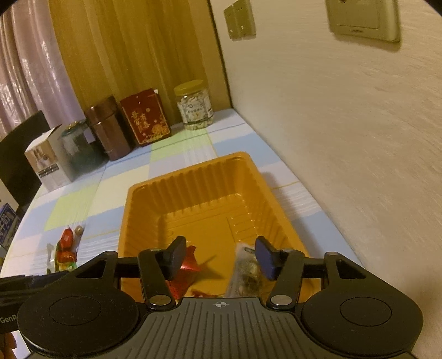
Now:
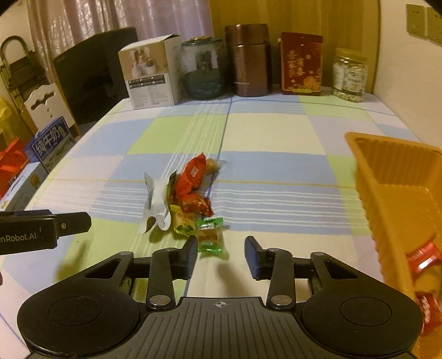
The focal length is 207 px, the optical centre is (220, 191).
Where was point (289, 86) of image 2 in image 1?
[143, 139]
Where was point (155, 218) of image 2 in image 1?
[51, 270]
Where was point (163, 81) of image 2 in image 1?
[57, 168]
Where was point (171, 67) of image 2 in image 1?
[60, 155]
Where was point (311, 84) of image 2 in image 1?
[159, 130]
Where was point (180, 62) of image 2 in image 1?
[65, 149]
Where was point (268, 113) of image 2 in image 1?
[123, 172]
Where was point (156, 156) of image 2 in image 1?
[57, 229]
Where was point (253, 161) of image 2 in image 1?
[101, 219]
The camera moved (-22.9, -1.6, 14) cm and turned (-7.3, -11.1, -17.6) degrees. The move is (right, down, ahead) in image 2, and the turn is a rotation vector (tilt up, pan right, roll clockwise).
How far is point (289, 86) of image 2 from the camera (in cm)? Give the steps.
In image 1: (143, 139)
Lens distortion: too large to triangulate
Depth by eye ≈ 46.0 cm
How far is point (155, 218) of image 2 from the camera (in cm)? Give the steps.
In image 1: (51, 270)
Lens distortion: too large to triangulate
Depth by eye ≈ 21.4 cm
